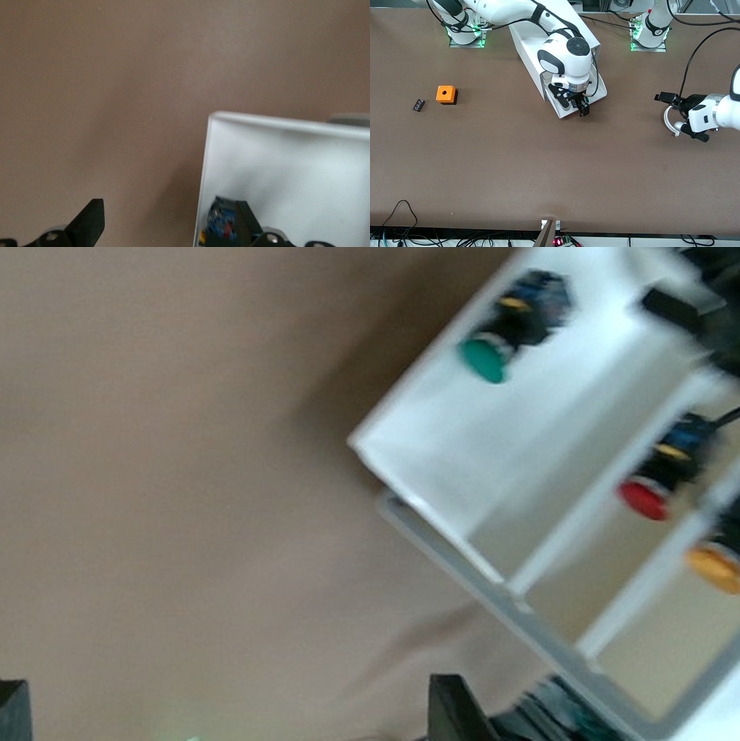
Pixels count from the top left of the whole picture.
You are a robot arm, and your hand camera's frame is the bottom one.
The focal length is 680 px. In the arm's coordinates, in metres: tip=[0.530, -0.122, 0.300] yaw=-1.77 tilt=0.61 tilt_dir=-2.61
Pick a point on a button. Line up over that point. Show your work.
Button: pixel (504, 329)
Where the gripper would land: (42, 309)
Offset right in the picture ≈ 0.286 m
Offset up in the picture ≈ -0.033 m
Picture right, in the arm's axes = (cos(yaw), sin(yaw)) = (cos(-1.77), sin(-1.77)) = (-0.198, -0.980)
Picture up, in the arm's axes = (-sin(yaw), cos(yaw)) = (0.980, -0.198)
Move = offset right × picture right + offset up × picture up = 0.286 × (-0.198, -0.980) + (-0.033) × (0.980, -0.198) = (-0.089, -0.274) m
Goal = tip + move = (0.530, -0.122) + (-0.089, -0.274) = (0.441, -0.396) m
Length of the move = √((-0.089)² + (-0.274)²) = 0.288 m
Lined up before moving (within 0.02 m)? 0.288 ≥ 0.02, so no
